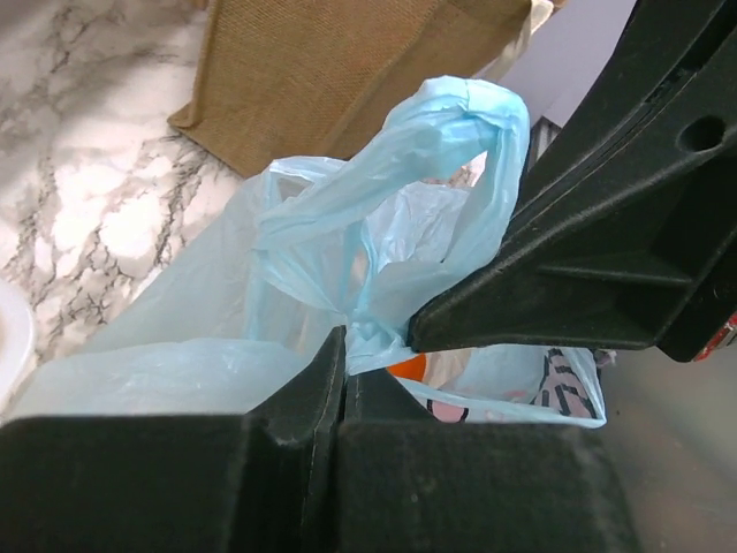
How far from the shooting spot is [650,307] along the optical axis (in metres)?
0.135

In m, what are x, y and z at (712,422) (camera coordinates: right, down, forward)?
(0.428, 0.176, 0.560)

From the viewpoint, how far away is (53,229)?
347mm

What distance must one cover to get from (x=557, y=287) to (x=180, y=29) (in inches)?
20.17

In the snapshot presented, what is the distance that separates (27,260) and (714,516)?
2.351 feet

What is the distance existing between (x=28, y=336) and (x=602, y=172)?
260mm

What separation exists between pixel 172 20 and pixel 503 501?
578 mm

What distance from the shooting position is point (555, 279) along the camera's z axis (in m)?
0.119

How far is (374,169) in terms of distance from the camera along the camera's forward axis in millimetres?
97

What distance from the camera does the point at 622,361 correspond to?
1.767ft

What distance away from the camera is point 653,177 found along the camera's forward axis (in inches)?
4.02

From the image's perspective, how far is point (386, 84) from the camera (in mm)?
340

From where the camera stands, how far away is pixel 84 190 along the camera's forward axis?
1.207 ft

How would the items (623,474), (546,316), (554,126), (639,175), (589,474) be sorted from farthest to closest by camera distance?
(554,126) → (623,474) → (546,316) → (639,175) → (589,474)

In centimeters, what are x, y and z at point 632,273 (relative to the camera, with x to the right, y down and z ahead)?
(7.1, -0.2, 12.2)

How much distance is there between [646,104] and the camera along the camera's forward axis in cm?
11.0

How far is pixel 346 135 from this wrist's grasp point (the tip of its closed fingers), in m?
0.272

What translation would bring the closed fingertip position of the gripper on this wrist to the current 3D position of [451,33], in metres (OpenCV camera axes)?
(0.062, -0.191, 0.162)

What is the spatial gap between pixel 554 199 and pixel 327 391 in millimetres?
71

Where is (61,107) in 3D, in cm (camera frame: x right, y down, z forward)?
(-27.1, -15.2, 38.9)

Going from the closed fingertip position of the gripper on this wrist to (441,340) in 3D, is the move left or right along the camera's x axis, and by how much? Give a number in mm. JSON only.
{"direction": "right", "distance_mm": 24}

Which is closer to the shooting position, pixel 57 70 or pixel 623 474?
pixel 57 70

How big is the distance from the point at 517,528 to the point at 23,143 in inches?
18.26

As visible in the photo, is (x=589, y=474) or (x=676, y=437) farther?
(x=676, y=437)

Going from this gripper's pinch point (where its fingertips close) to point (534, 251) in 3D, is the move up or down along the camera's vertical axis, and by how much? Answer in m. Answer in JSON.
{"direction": "up", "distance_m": 0.026}

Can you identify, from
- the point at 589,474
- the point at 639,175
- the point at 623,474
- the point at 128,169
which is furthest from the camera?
the point at 623,474
